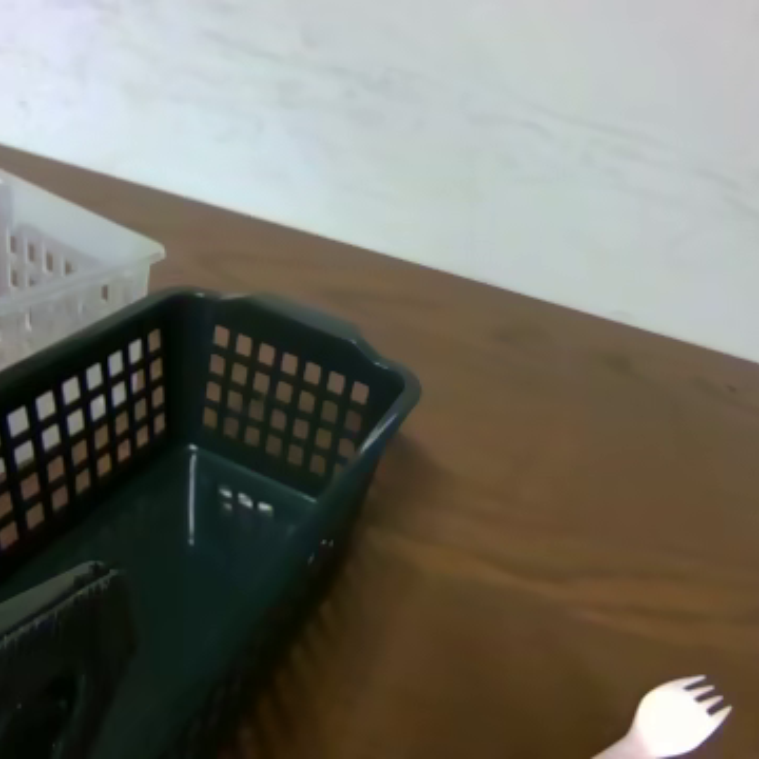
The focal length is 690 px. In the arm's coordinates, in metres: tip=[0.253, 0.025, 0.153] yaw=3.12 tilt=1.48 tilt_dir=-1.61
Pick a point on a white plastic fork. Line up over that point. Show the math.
White plastic fork: pixel (675, 724)
Where the gripper would land: below the picture
Gap right in the picture ≈ 0.125 m
Gap up in the picture ≈ 0.106 m
Picture right, in the arm's axes = (cos(yaw), sin(yaw)) = (cos(3.12), sin(3.12)) = (-1.000, 0.022)
Picture up, in the arm's axes = (-sin(yaw), cos(yaw)) = (-0.022, -1.000)
Move = gap right · picture right + gap up · picture up = 0.125 · (-1.000, 0.022) + 0.106 · (-0.022, -1.000) = (-0.127, -0.103) m
Goal = tip + move = (0.253, 0.025) + (-0.127, -0.103) = (0.126, -0.078) m
Distance to move = √((-0.127)² + (-0.103)²) = 0.164 m
Already lined up (within 0.02 m)? 0.164 ≥ 0.02, so no
